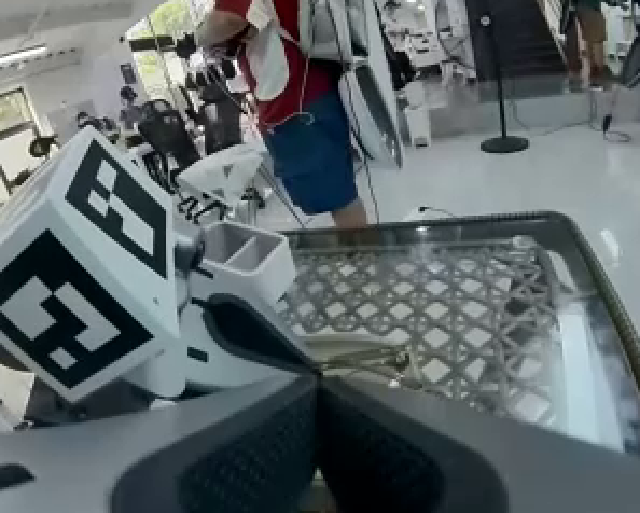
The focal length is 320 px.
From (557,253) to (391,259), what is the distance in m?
0.221

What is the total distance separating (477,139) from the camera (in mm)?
2813

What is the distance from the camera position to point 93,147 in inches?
4.38

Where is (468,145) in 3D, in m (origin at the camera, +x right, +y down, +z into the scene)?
(1.378, -1.005, 2.709)

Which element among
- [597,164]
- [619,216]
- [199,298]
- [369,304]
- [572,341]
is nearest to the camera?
[199,298]

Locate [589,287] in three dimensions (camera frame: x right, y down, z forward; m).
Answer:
(0.296, 0.041, 0.297)

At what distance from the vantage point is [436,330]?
33.2 cm

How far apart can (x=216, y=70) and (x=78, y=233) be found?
12.831 feet

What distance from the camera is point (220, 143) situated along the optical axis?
8.795ft

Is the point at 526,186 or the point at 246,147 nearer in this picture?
the point at 246,147

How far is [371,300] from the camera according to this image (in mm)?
399

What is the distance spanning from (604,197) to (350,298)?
1939mm

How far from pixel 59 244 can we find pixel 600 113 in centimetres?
373.2

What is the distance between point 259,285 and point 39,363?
0.295 metres

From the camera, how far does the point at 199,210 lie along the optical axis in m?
2.917

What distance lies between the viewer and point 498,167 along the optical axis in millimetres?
2161

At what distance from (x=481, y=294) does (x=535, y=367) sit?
0.367 ft

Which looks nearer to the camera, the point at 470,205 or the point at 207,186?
the point at 207,186

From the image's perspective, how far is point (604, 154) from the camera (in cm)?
184.6

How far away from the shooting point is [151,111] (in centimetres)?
257.5

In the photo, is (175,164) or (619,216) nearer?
(619,216)

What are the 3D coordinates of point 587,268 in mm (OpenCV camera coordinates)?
(313, 21, 318)

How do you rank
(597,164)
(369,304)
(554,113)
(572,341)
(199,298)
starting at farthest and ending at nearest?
(554,113) → (597,164) → (369,304) → (572,341) → (199,298)
